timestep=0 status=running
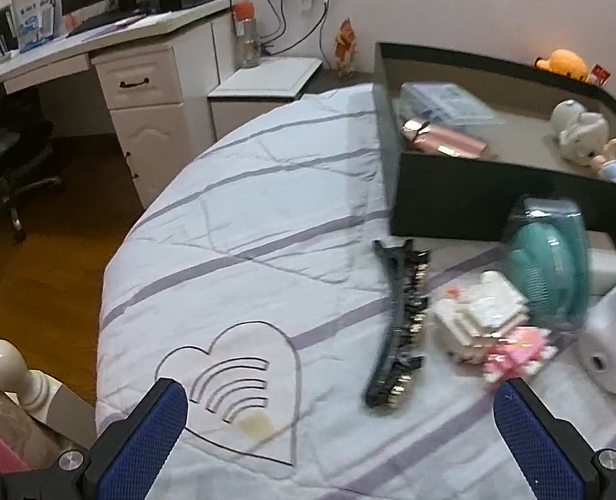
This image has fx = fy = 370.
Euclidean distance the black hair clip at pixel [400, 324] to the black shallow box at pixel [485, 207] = 0.085 m.
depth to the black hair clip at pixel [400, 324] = 0.156 m.
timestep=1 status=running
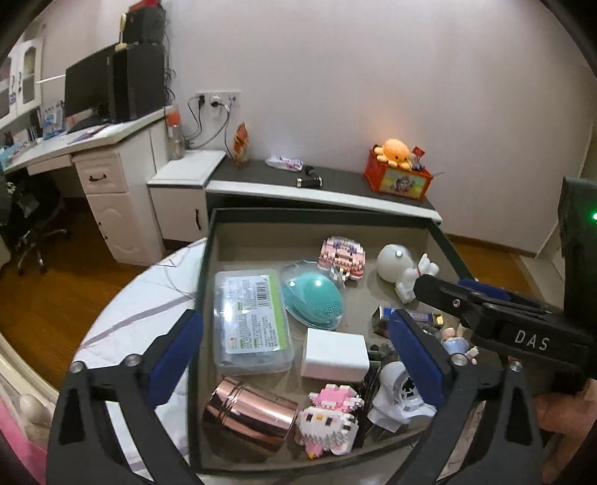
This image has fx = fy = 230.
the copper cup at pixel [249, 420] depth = 0.104 m.
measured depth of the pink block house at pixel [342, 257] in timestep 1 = 0.243 m.
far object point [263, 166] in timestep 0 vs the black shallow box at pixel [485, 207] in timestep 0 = Point [263, 166] in timestep 0.
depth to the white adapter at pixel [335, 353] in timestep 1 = 0.157 m.
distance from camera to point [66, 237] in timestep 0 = 1.315 m.
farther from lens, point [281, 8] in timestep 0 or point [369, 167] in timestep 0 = Point [281, 8] in timestep 0.
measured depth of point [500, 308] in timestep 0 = 0.141 m.
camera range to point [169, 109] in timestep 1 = 0.910 m.
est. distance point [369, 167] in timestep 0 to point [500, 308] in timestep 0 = 0.149 m.
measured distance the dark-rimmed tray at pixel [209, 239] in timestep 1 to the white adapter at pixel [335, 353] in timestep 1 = 0.147 m.
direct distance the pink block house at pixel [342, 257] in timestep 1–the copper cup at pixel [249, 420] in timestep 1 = 0.181 m.
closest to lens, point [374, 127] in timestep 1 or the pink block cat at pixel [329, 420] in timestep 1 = The pink block cat at pixel [329, 420] in timestep 1.
